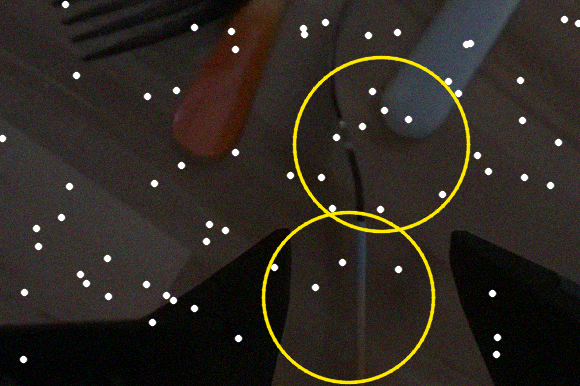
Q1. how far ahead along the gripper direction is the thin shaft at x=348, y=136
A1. 1.6 cm

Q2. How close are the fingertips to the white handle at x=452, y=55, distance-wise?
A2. 5.7 cm

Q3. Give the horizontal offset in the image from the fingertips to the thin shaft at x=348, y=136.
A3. left: 1.0 cm

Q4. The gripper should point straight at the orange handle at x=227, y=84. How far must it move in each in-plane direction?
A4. left: 4.7 cm; up: 4.4 cm

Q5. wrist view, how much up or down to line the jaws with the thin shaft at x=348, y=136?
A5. up: 2.8 cm

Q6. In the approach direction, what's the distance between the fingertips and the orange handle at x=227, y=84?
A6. 2.0 cm

